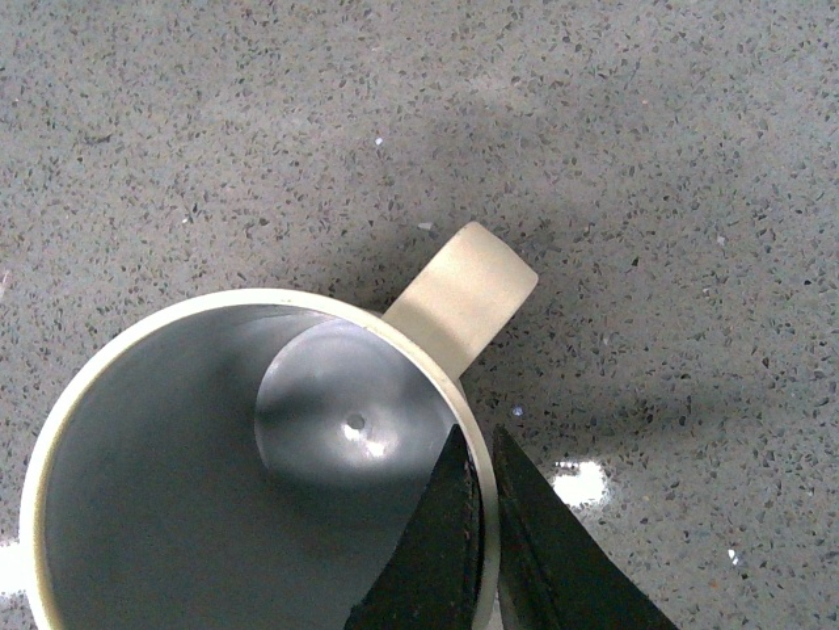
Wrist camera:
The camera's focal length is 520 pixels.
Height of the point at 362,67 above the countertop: 0 cm
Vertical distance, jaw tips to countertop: 8 cm
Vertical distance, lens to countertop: 18 cm
